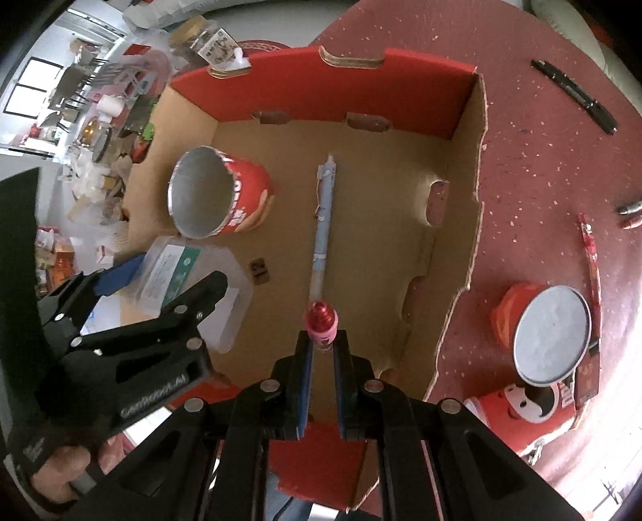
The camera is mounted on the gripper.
what is distance of the point at (326, 344) to the camera
Reply in plain English. 4.5 inches or so.
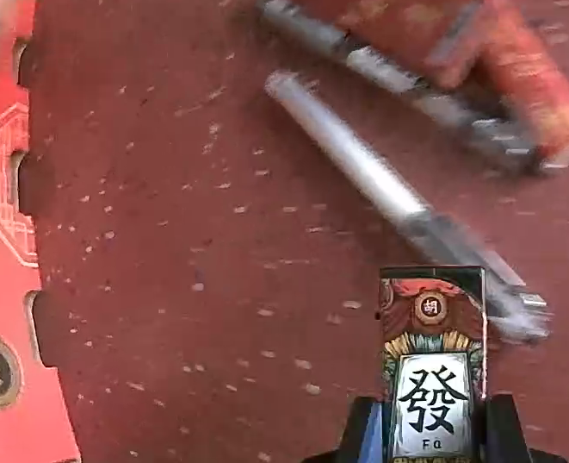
what is distance of the point at (27, 188) to the camera
Reply in plain English. 10.9 inches or so.
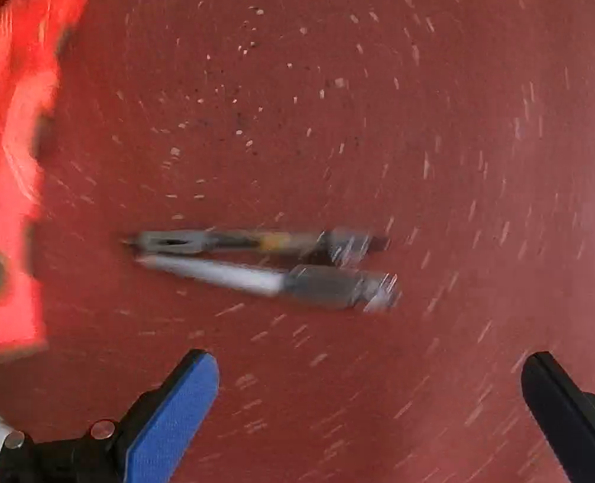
what is distance of the point at (82, 116) to the camera
Reply in plain English. 8.2 inches or so.
